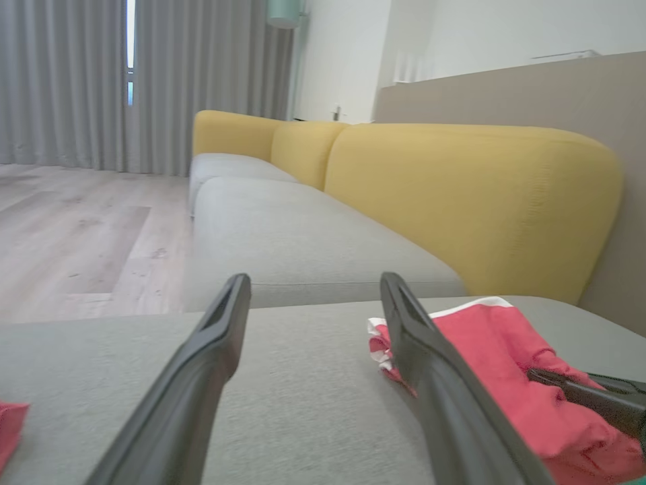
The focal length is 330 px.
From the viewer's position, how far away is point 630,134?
2.514 ft

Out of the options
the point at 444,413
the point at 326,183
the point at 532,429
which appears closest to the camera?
the point at 444,413

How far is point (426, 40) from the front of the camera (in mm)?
1833

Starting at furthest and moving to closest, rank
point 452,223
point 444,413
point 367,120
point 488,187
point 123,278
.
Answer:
point 367,120 → point 123,278 → point 452,223 → point 488,187 → point 444,413

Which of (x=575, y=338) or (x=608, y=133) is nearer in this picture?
(x=575, y=338)

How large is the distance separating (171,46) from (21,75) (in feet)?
4.11

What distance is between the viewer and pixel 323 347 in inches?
12.95

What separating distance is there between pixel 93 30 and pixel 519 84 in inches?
130.98

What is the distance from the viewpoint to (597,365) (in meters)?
0.38

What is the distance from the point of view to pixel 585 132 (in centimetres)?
86.3

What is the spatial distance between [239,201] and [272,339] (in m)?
0.74

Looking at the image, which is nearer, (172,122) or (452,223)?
(452,223)

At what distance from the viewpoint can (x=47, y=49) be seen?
8.665ft

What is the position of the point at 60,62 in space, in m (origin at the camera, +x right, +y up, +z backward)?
(-2.227, 1.538, -2.699)

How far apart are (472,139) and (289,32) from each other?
311.1 cm

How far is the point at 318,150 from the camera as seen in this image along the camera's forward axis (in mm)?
1729

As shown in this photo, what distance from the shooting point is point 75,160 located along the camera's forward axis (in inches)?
115.85

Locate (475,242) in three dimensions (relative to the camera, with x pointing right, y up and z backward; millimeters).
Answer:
(358, 0, -783)

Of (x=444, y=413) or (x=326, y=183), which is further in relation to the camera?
(x=326, y=183)

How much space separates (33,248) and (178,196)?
1233 mm

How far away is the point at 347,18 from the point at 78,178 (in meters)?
2.35

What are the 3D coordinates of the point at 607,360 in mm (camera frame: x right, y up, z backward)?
(353, -145, -397)

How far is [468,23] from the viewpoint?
1593mm
